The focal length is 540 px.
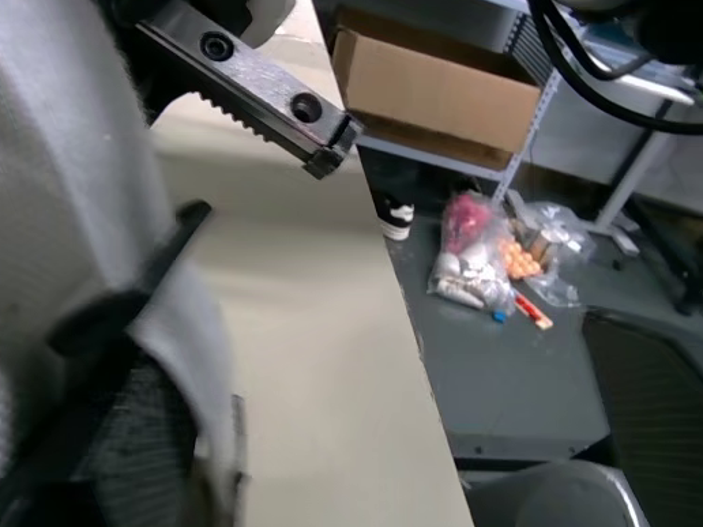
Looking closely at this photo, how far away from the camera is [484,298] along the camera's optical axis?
138.3 cm

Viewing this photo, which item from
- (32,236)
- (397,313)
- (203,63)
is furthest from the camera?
(397,313)

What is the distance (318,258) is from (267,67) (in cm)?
8.6

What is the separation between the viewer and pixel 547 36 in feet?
0.80

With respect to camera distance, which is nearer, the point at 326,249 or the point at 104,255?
the point at 104,255

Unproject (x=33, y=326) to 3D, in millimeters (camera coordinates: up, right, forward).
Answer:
(-7, -37, 61)

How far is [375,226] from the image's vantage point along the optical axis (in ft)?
0.71

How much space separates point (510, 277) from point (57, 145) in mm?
1531

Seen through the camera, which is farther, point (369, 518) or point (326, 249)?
point (326, 249)

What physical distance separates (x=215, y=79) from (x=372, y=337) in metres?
0.09

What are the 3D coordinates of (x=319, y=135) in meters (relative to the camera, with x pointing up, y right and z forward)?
(0.028, -0.007, 0.118)

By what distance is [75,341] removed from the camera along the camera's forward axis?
61 millimetres

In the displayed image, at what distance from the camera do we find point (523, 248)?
5.273ft

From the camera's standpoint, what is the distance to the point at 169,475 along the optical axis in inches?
2.76

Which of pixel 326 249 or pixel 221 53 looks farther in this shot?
pixel 326 249

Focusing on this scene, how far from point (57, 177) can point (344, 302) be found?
0.403 ft

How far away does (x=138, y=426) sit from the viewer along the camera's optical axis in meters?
0.06

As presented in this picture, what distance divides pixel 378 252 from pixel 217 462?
0.12 m

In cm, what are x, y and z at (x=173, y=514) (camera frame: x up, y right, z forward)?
(-3.4, -2.4, 7.1)

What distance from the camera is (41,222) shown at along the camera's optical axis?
0.198ft

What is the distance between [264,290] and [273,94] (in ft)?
0.24

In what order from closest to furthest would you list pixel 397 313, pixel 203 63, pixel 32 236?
pixel 32 236 → pixel 203 63 → pixel 397 313

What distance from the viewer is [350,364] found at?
157mm
